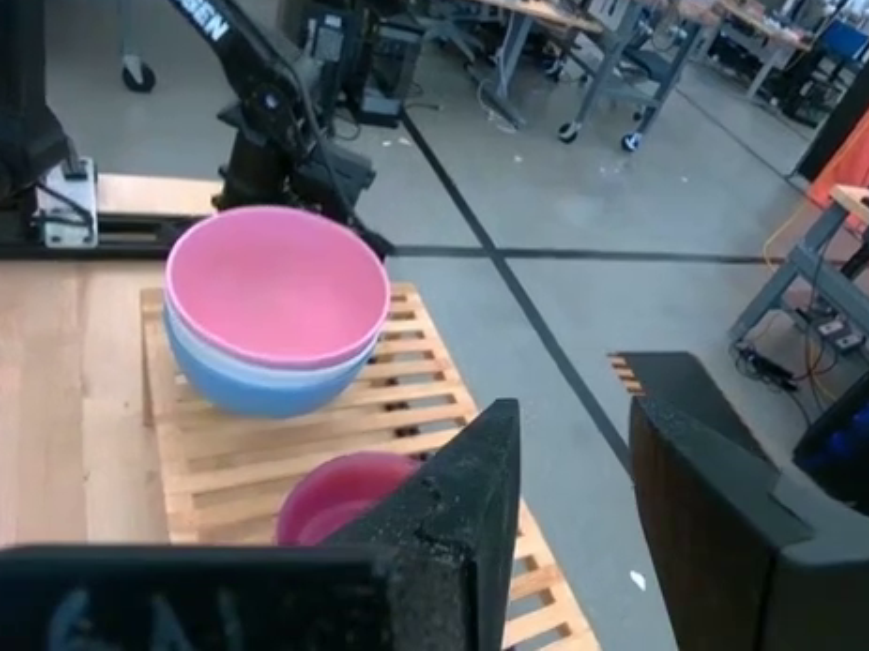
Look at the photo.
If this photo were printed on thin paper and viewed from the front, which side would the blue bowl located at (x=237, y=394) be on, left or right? Left
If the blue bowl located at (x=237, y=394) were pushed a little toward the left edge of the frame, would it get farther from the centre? Yes
